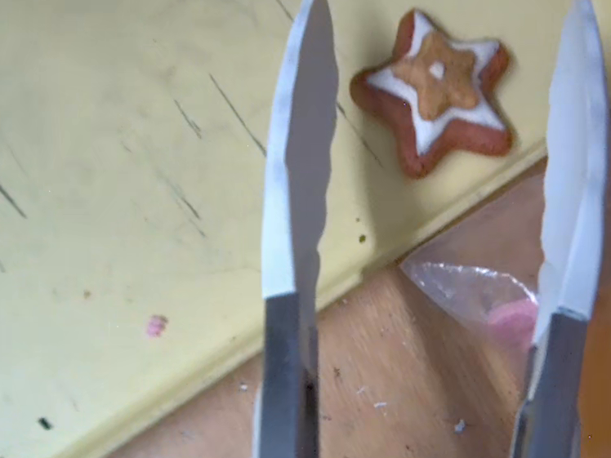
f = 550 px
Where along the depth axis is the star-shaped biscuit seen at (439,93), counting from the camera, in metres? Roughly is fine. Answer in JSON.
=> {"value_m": 0.17}
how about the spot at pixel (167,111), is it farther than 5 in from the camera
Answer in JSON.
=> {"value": true}
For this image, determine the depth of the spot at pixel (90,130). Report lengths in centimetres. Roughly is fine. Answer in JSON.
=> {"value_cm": 18}
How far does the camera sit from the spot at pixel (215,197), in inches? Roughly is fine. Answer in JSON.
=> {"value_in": 7}
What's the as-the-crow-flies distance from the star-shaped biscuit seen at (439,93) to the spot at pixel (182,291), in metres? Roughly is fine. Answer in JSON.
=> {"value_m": 0.10}
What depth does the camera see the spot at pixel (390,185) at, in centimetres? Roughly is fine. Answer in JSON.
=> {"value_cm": 18}
